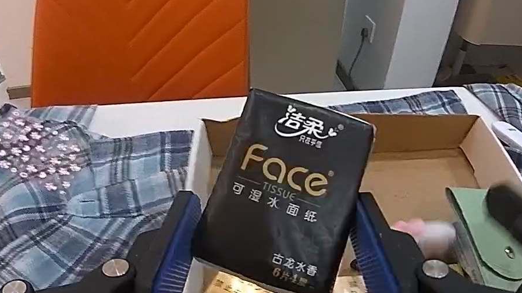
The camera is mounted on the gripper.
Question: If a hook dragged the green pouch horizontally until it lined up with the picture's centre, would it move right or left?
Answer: Left

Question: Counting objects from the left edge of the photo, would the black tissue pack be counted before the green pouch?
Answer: Yes

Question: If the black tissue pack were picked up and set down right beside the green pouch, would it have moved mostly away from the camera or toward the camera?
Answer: Away from the camera

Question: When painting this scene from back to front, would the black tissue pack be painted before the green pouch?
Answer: No

